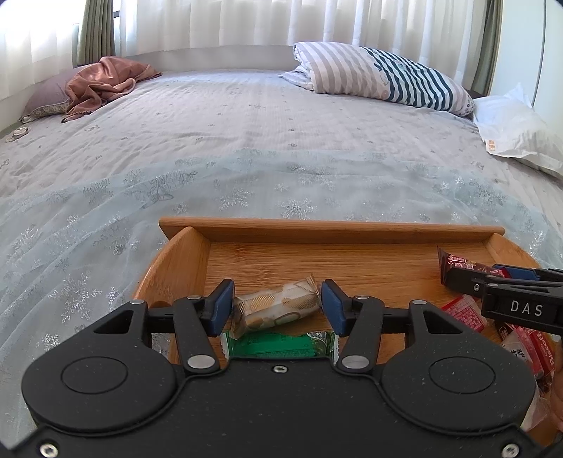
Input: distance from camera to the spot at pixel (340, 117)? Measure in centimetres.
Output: Somewhere near 60.3 centimetres.
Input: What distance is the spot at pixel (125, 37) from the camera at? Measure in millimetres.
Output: 982 millimetres from the camera.
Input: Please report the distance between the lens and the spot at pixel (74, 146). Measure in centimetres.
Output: Maybe 38.6 centimetres.
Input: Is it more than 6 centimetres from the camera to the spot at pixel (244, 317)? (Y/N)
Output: Y
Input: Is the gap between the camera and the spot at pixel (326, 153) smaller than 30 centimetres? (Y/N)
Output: N
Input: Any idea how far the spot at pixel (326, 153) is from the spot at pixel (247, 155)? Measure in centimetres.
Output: Just about 11.8 centimetres.
